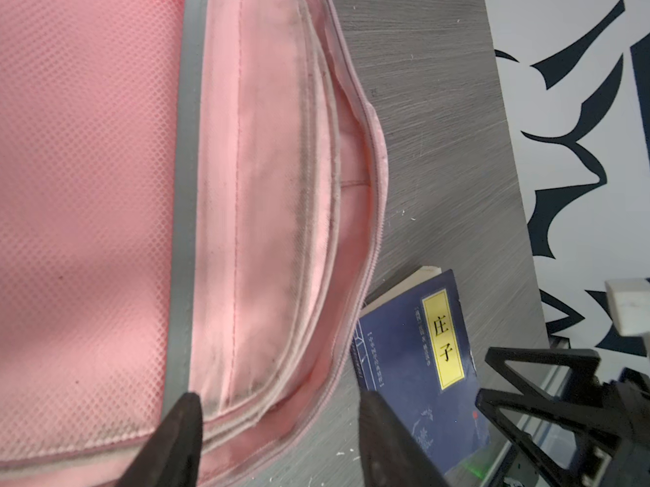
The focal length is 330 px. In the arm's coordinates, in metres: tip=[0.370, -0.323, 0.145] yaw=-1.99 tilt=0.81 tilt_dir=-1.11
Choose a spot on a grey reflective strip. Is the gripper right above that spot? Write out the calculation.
Grey reflective strip: at (179, 339)
Spot straight below the gripper: (204, 371)
Gap right in the picture ≈ -0.012 m
Gap up in the picture ≈ 0.014 m
Picture right, in the arm's axes = (cos(yaw), sin(yaw)) = (cos(-1.99), sin(-1.99)) = (-0.407, -0.913)
Picture up, in the arm's axes = (-sin(yaw), cos(yaw)) = (0.913, -0.407)
Move = gap right × picture right + gap up × picture up = -0.012 × (-0.407, -0.913) + 0.014 × (0.913, -0.407) = (0.018, 0.005) m
New position = tip + move = (0.370, -0.323) + (0.018, 0.005) = (0.388, -0.318) m
Distance to move = √(0.018² + 0.005²) = 0.019 m
Lined up (within 0.02 m)? 0.019 < 0.02, so yes
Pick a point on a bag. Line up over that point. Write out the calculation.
Bag: at (97, 233)
Spot straight below the gripper: (204, 371)
Gap right in the picture ≈ -0.042 m
Gap up in the picture ≈ 0.052 m
Picture right, in the arm's axes = (cos(yaw), sin(yaw)) = (cos(-1.99), sin(-1.99)) = (-0.407, -0.913)
Picture up, in the arm's axes = (-sin(yaw), cos(yaw)) = (0.913, -0.407)
Move = gap right × picture right + gap up × picture up = -0.042 × (-0.407, -0.913) + 0.052 × (0.913, -0.407) = (0.065, 0.017) m
New position = tip + move = (0.370, -0.323) + (0.065, 0.017) = (0.435, -0.306) m
Distance to move = √(0.065² + 0.017²) = 0.067 m
Already lined up (within 0.02 m)? 0.067 ≥ 0.02, so no
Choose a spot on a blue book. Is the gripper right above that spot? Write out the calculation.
Blue book: at (410, 349)
Spot straight below the gripper: (204, 371)
Gap right in the picture ≈ 0.231 m
Gap up in the picture ≈ -0.032 m (as if seen from straight overhead; perspective puts the point's pixel above the landing spot)
Picture right, in the arm's axes = (cos(yaw), sin(yaw)) = (cos(-1.99), sin(-1.99)) = (-0.407, -0.913)
Picture up, in the arm's axes = (-sin(yaw), cos(yaw)) = (0.913, -0.407)
Move = gap right × picture right + gap up × picture up = 0.231 × (-0.407, -0.913) + (-0.032) × (0.913, -0.407) = (-0.123, -0.198) m
New position = tip + move = (0.370, -0.323) + (-0.123, -0.198) = (0.247, -0.521) m
Distance to move = √((-0.123)² + (-0.198)²) = 0.233 m
Lined up (within 0.02 m)? 0.233 ≥ 0.02, so no
